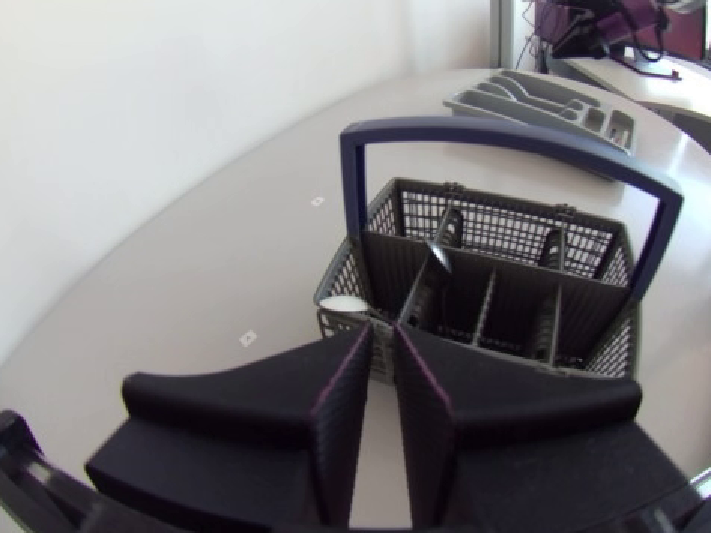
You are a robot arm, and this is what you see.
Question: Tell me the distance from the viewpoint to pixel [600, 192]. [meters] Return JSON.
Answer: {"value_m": 0.413}

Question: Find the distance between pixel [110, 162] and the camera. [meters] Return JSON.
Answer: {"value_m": 0.463}

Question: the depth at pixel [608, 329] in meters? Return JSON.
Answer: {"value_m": 0.207}

